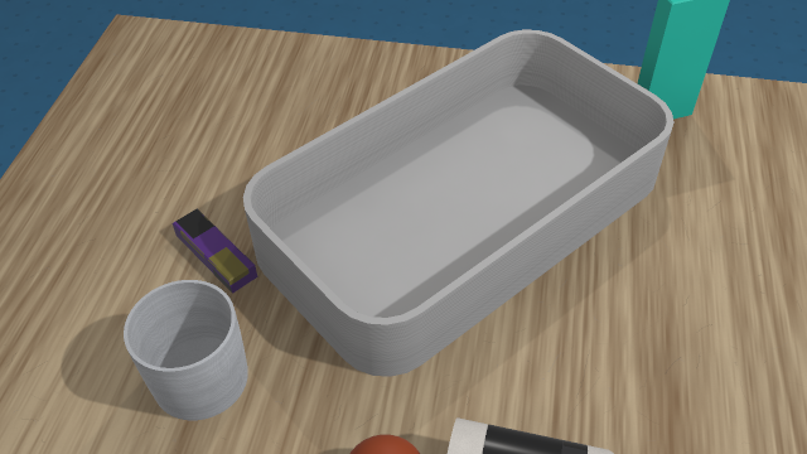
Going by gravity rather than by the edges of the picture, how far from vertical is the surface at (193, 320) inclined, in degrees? 2
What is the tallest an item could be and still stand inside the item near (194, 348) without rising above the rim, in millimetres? 48
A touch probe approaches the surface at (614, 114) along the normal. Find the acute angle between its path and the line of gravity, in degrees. 90
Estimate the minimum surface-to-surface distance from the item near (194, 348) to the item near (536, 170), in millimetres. 38
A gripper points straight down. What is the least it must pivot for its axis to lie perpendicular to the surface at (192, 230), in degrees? 1
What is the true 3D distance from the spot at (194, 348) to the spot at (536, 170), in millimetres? 241
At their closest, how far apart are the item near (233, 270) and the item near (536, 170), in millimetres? 4
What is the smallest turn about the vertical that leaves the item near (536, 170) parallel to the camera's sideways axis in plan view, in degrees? 40
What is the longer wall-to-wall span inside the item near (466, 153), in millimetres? 241
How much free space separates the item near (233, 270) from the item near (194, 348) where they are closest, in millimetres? 30
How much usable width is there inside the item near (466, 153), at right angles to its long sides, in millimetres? 129
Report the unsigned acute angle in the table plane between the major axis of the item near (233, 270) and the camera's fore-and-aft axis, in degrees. 41
